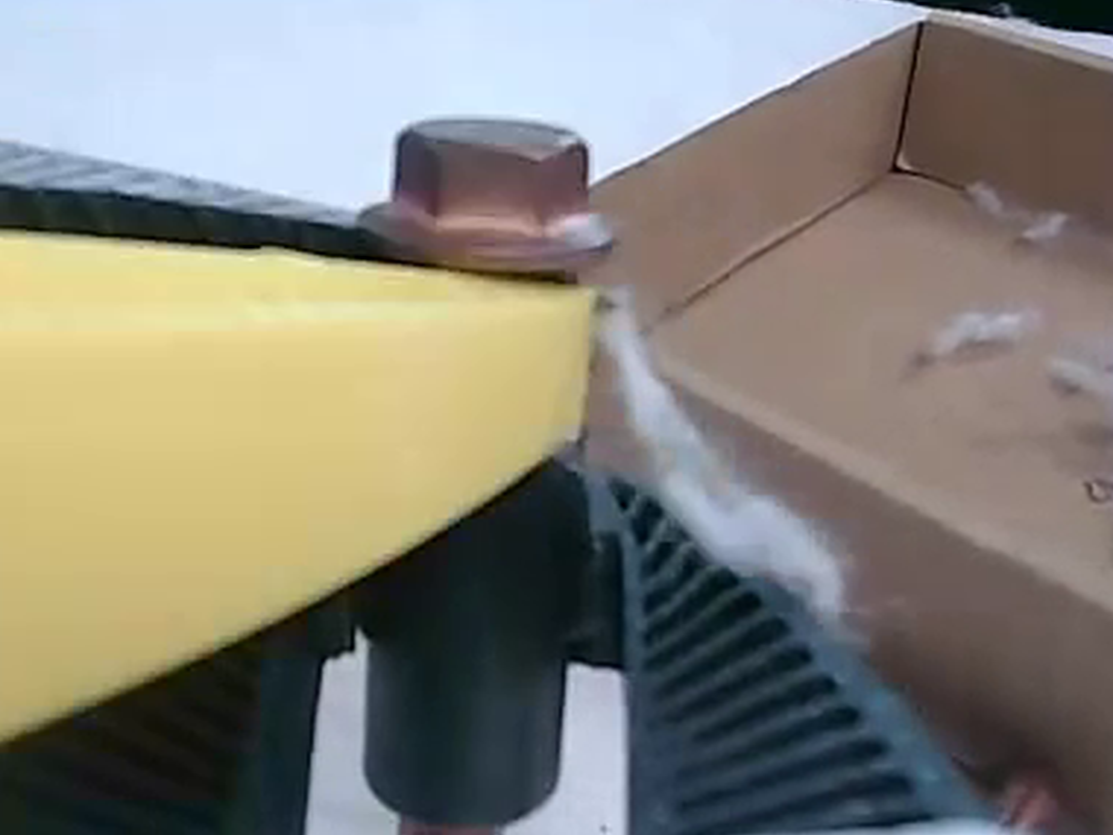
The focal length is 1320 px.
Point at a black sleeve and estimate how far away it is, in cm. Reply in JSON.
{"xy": [470, 681], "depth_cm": 11.9}
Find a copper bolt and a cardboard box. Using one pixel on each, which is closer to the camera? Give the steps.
Copper bolt: at (490, 194), depth ≈ 11.5 cm
Cardboard box: at (789, 168), depth ≈ 31.9 cm
Compare the depths: 11.5 < 31.9
Closer to the camera: copper bolt
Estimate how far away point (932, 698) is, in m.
0.198
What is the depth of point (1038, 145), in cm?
31.5
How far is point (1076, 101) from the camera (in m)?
0.303
